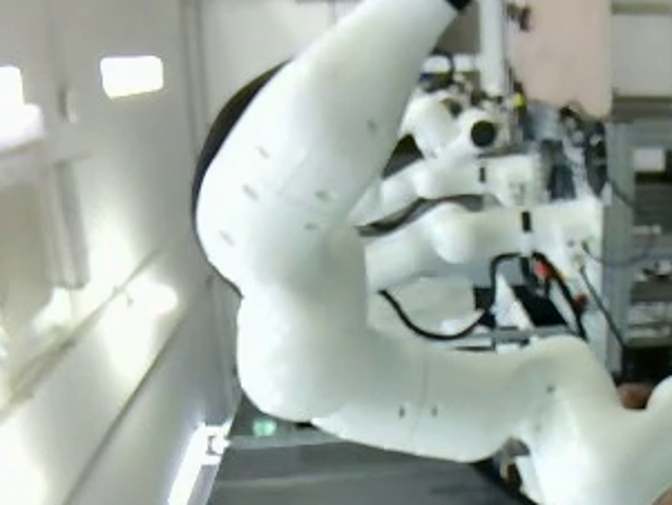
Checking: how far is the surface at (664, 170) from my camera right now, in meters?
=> 2.43
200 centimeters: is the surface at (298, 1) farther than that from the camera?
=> Yes.
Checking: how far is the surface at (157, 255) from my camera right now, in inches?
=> 175
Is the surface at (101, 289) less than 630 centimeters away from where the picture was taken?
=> Yes.
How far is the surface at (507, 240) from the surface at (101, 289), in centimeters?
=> 229
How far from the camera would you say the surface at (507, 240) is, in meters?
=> 1.86
